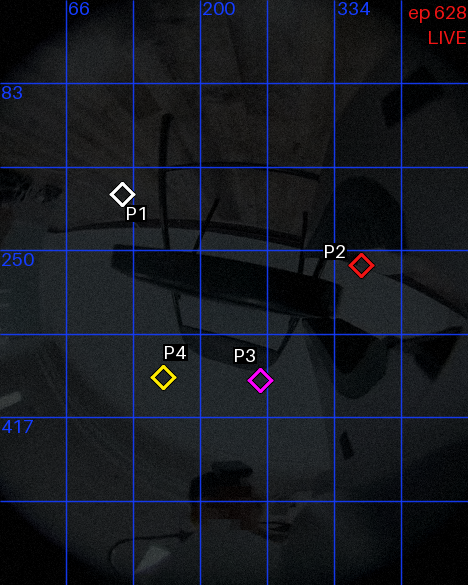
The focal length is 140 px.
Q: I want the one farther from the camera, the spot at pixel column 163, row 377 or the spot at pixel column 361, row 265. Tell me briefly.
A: The spot at pixel column 163, row 377 is further.
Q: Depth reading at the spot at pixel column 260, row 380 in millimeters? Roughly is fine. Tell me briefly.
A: Somewhere near 836 millimeters.
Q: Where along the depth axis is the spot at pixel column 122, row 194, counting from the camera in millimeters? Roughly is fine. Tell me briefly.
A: 597 millimeters.
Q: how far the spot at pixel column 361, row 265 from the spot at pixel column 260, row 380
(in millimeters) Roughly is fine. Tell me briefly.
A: Close to 1029 millimeters.
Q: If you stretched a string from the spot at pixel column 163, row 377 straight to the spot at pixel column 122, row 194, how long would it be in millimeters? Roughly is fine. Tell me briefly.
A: Around 1385 millimeters, point to point.
